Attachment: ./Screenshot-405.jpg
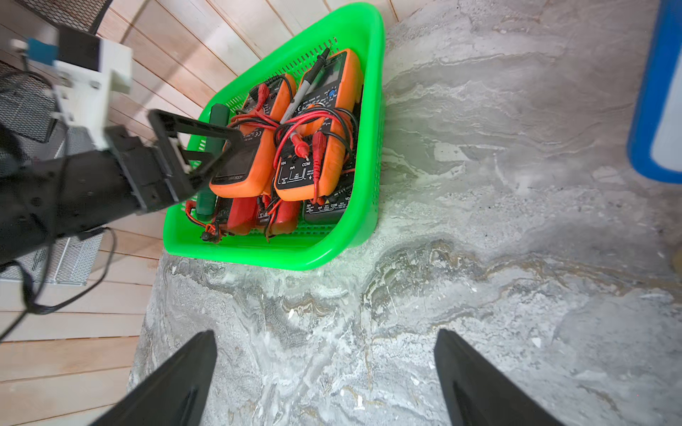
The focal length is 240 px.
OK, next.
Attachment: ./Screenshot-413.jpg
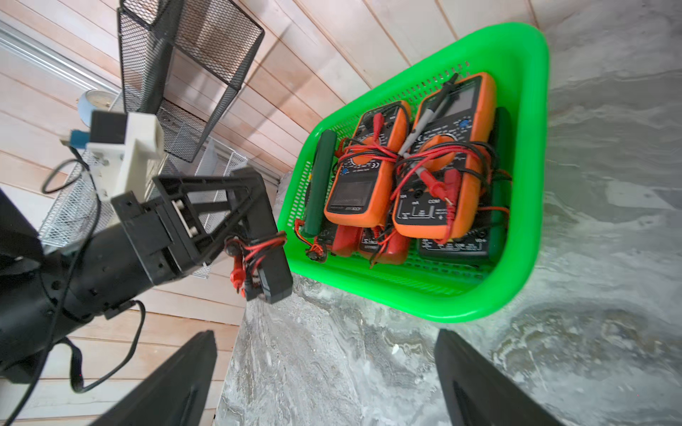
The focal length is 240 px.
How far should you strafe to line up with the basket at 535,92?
Around 158 mm right.
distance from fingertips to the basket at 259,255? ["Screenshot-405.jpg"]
About 145 mm.
